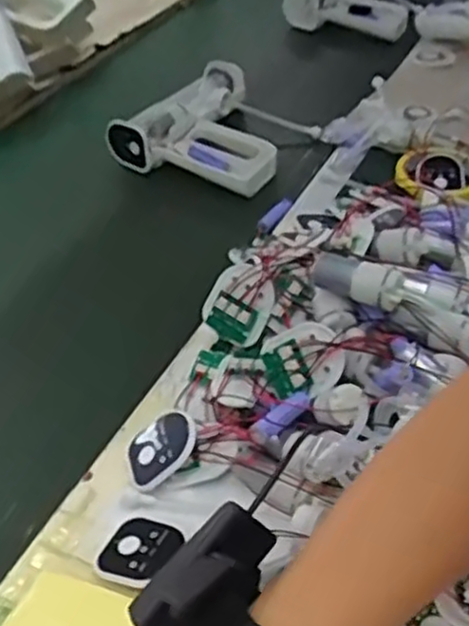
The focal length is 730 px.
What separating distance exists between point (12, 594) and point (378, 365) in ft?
0.91

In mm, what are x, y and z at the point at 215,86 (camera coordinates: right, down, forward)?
(-20, -287, 1017)

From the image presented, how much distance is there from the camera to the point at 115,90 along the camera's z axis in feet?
3.42

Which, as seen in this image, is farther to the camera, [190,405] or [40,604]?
[190,405]

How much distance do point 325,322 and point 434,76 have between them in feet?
2.33

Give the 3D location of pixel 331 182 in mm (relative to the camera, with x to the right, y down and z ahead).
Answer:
(110, -141, 839)

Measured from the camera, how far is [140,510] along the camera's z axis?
1.548 feet

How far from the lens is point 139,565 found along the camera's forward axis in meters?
0.43

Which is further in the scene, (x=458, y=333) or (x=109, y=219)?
(x=109, y=219)

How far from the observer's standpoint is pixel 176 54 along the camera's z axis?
1240 mm

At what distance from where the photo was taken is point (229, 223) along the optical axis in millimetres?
854

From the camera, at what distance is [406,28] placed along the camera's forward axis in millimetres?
1188

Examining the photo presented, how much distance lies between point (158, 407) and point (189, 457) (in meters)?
0.07

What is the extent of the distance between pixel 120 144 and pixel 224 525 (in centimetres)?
66.4

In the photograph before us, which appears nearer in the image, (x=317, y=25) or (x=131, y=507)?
(x=131, y=507)

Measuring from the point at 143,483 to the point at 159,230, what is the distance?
0.48 meters

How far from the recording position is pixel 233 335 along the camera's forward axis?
56.2cm

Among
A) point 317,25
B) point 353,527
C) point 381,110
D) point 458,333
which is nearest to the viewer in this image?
point 353,527

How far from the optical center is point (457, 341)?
475 millimetres

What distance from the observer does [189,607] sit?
29.0 cm

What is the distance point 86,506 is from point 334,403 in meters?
0.18

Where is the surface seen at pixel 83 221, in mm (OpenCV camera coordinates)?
(-184, -107, 953)

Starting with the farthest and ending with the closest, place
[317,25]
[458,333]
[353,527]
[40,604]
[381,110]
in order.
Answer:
[317,25]
[381,110]
[458,333]
[40,604]
[353,527]
